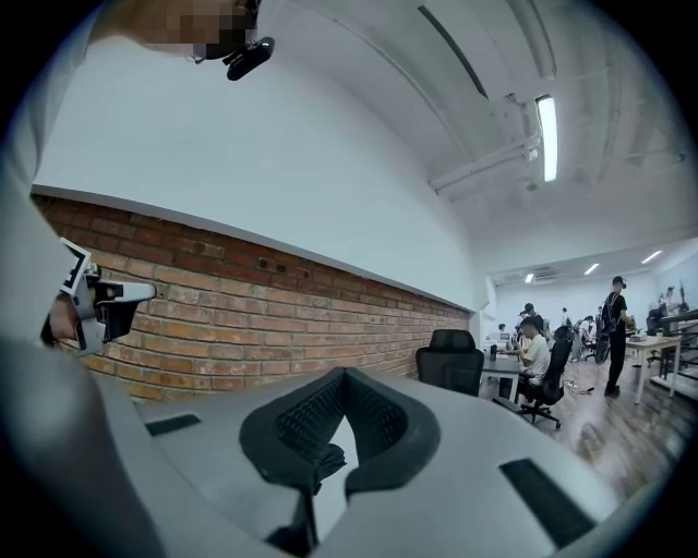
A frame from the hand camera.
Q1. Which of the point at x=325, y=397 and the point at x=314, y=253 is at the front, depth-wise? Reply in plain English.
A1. Closer: the point at x=325, y=397

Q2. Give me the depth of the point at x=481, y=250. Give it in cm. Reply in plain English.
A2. Maybe 243.7 cm.

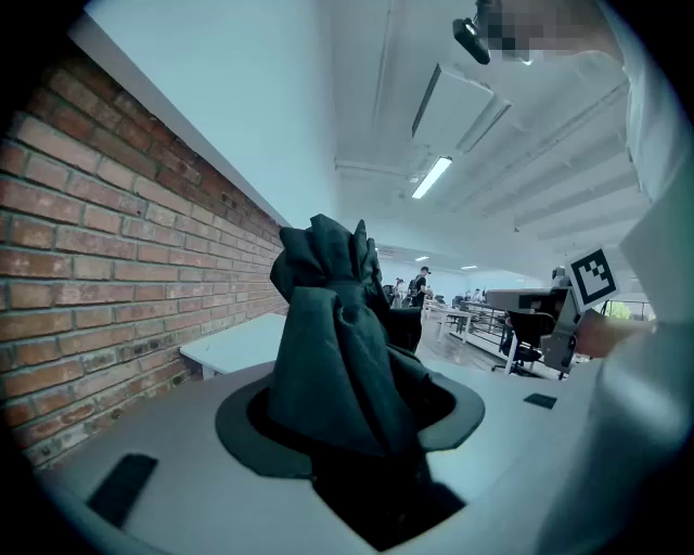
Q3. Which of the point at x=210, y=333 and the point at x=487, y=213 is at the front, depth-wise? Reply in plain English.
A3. Closer: the point at x=210, y=333

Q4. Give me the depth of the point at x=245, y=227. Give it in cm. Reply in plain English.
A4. Maybe 77.8 cm.

